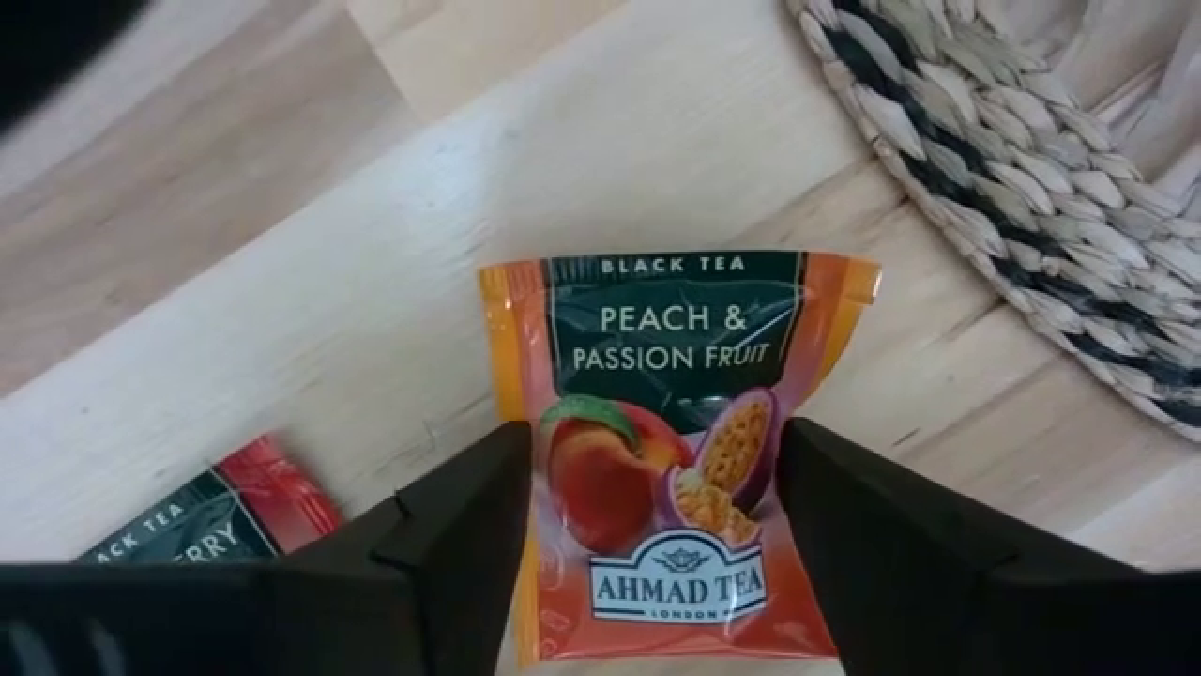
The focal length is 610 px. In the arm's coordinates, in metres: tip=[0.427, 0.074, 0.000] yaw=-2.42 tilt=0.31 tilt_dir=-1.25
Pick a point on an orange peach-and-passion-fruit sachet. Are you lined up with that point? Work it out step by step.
Orange peach-and-passion-fruit sachet: at (685, 451)
Where the gripper would land: (660, 450)
Offset right in the image ≈ 0.001 m
Offset up in the image ≈ 0.003 m
Image right, in the arm's axes = (cos(yaw), sin(yaw)) = (cos(-2.42), sin(-2.42)) = (-0.751, -0.661)
Image up, in the arm's axes = (-sin(yaw), cos(yaw)) = (0.661, -0.751)
Move = offset right × image right + offset up × image up = 0.001 × (-0.751, -0.661) + 0.003 × (0.661, -0.751) = (0.001, -0.003) m
Goal = tip + move = (0.427, 0.074) + (0.001, -0.003) = (0.428, 0.071) m
Distance to move = √(0.001² + (-0.003)²) = 0.003 m
Lined up (within 0.02 m)? 0.003 < 0.02, so yes
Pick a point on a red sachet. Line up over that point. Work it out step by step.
Red sachet: at (237, 507)
Where the gripper would land: (660, 450)
Offset right in the image ≈ -0.075 m
Offset up in the image ≈ -0.010 m
Image right, in the arm's axes = (cos(yaw), sin(yaw)) = (cos(-2.42), sin(-2.42)) = (-0.751, -0.661)
Image up, in the arm's axes = (-sin(yaw), cos(yaw)) = (0.661, -0.751)
Move = offset right × image right + offset up × image up = -0.075 × (-0.751, -0.661) + (-0.010) × (0.661, -0.751) = (0.050, 0.057) m
Goal = tip + move = (0.427, 0.074) + (0.050, 0.057) = (0.477, 0.131) m
Distance to move = √(0.050² + 0.057²) = 0.076 m
Already lined up (within 0.02 m)? 0.076 ≥ 0.02, so no
